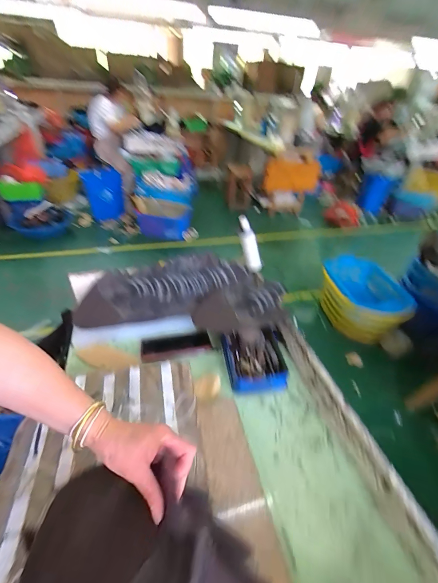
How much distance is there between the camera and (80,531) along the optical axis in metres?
0.308

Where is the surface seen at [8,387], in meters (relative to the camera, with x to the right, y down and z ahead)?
(-0.242, 0.111, 0.311)

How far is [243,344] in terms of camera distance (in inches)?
26.59

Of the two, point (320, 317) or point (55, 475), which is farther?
point (320, 317)

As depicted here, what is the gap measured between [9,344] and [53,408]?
9.3 centimetres

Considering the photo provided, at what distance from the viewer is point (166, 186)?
2.420m

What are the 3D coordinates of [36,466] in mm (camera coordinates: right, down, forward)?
(-288, 275, 426)

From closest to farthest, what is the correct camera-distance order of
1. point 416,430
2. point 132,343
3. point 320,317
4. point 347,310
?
point 132,343 < point 416,430 < point 347,310 < point 320,317

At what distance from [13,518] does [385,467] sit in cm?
55.0

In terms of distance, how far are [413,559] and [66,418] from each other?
505 mm

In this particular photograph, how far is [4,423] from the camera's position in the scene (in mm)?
842

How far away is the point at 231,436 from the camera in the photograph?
49.5 centimetres

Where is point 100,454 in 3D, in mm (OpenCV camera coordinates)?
(-137, 189, 312)

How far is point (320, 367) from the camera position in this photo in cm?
57.1

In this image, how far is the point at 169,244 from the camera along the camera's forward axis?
101.61 inches

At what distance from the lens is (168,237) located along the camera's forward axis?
274.0 cm

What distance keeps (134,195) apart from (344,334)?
2039mm

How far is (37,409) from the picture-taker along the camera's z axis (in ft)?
1.045

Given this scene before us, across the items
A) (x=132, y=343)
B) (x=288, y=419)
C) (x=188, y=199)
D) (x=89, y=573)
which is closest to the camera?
(x=89, y=573)

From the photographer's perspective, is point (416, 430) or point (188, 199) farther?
point (188, 199)

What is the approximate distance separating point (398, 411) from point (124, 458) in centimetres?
156.3

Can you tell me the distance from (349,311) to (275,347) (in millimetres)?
1197

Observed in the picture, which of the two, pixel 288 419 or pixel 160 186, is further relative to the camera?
pixel 160 186
